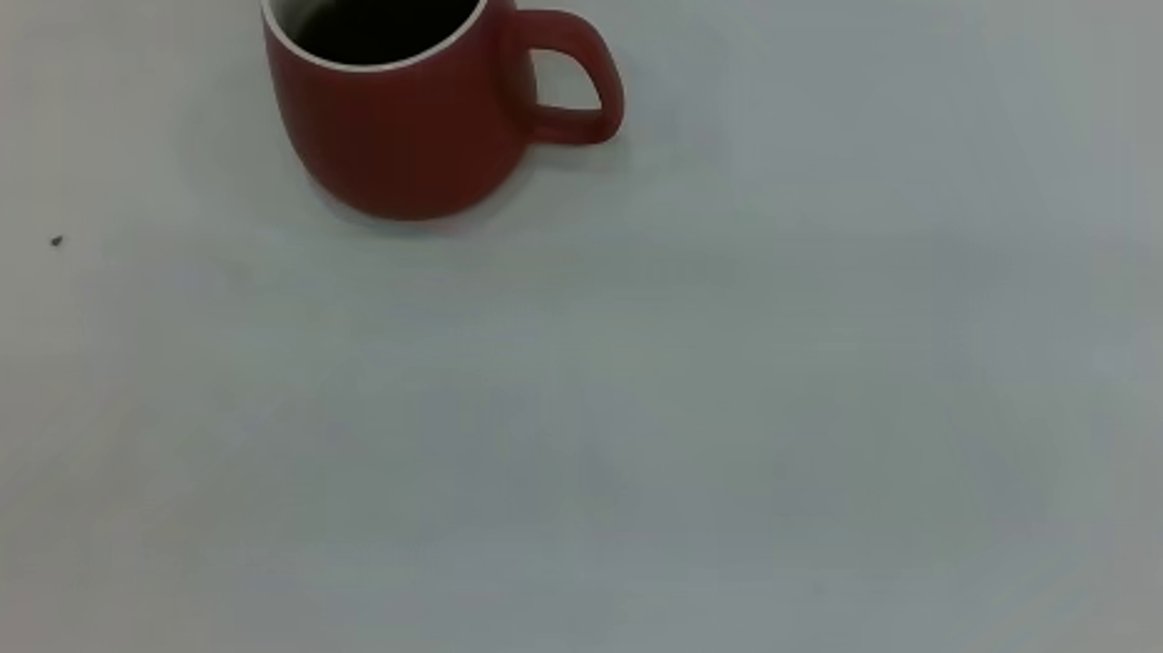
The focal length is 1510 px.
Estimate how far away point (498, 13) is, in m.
0.51
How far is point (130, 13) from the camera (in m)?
0.61
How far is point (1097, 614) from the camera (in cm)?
47.8
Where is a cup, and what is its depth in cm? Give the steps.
Pixel: (403, 108)
Opposite edges: (282, 118), (513, 3)
Size in pixels = sqrt((513 - 282)**2 + (118 - 3)**2) = 258 px
Physical size ~ 9.0 cm
Depth = focal length * physical size / size in pixels = 1510 * 9.0 / 258 = 52.7 cm
